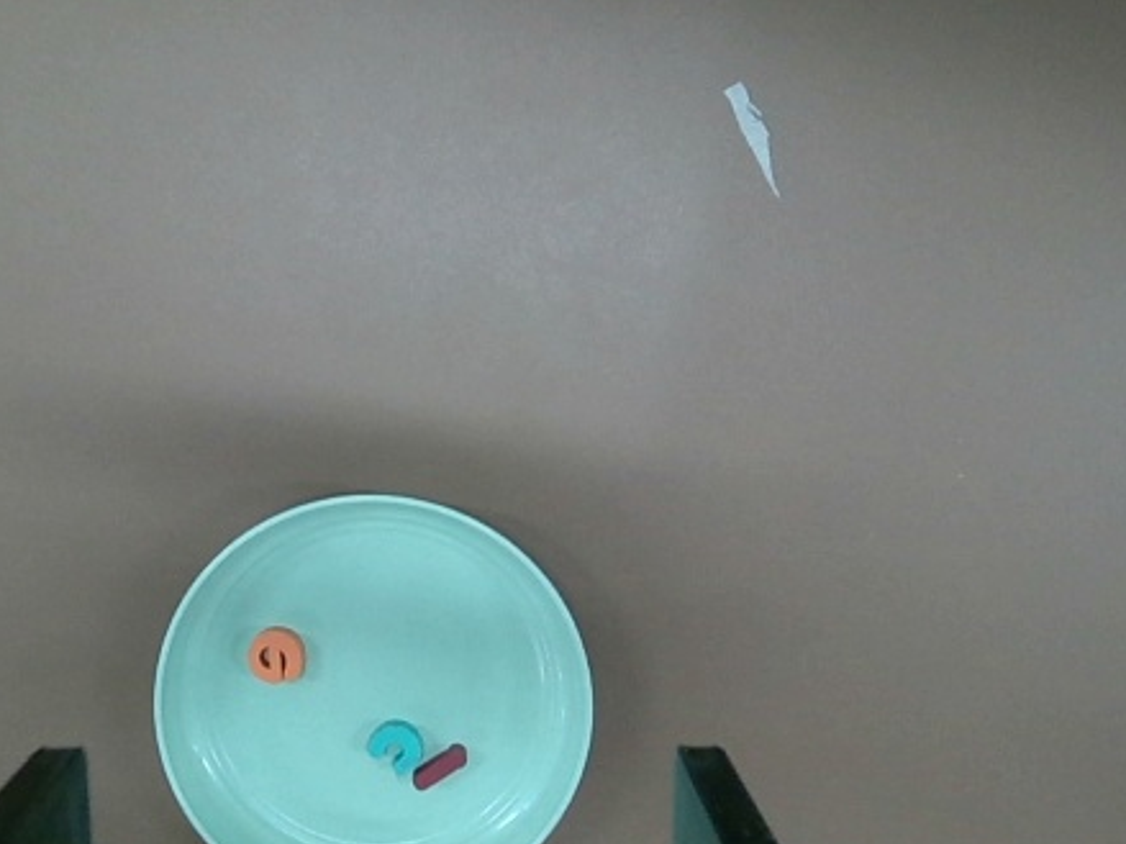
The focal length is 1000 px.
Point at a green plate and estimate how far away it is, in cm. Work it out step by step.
Pixel: (429, 624)
Endpoints: (155, 706), (591, 706)
Span in the image = 591 - 155 = 436 px
Real span ≈ 19.7 cm
Distance = focal length · real span / span in the image = 1000 · 19.7 / 436 = 45.2 cm
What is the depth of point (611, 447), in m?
0.465
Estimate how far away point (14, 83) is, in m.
0.448
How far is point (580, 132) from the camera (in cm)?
45.3
